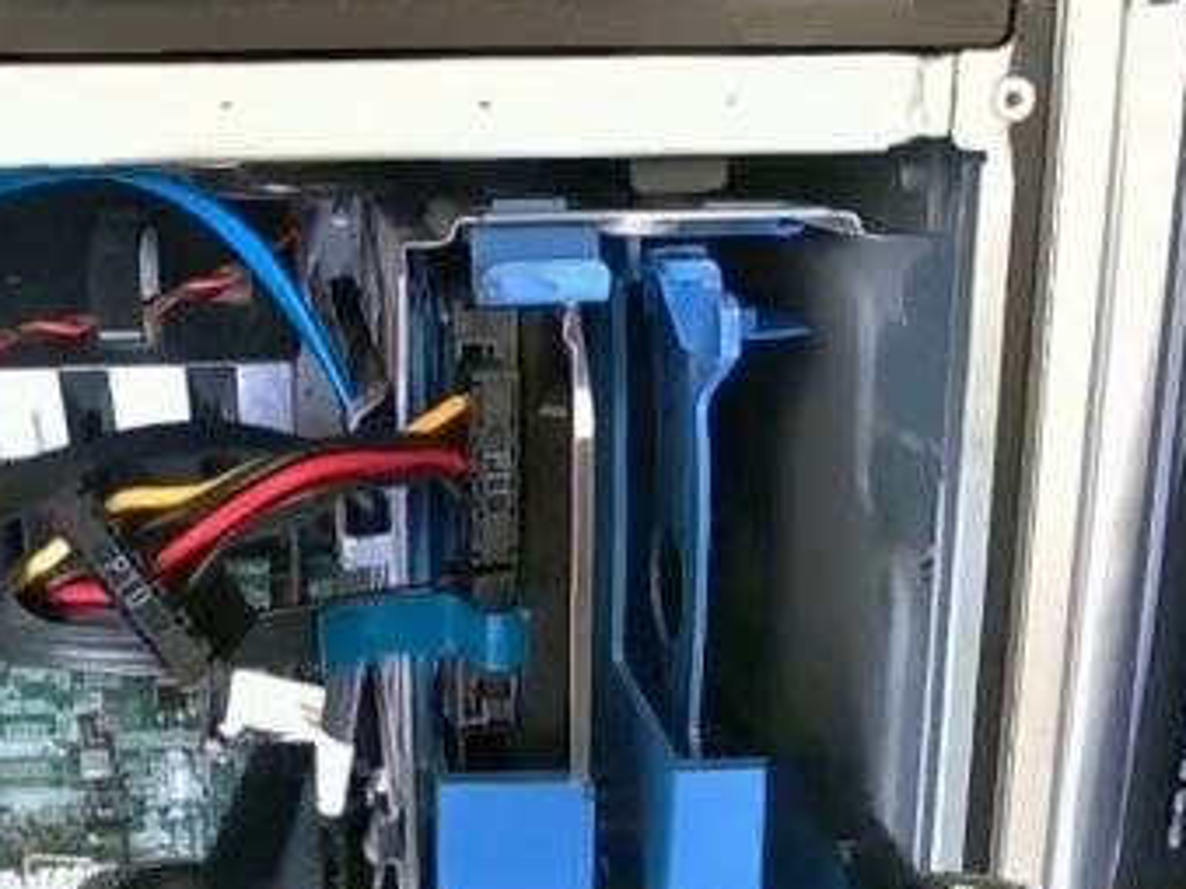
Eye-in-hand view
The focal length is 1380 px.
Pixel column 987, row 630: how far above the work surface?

0.172 m

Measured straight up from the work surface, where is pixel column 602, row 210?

0.160 m

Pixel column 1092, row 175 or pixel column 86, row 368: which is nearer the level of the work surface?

pixel column 1092, row 175

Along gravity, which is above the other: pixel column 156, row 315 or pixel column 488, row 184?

pixel column 488, row 184

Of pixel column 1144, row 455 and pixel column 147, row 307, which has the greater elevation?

pixel column 147, row 307

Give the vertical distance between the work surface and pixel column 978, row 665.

0.172 m

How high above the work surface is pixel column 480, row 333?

0.156 m

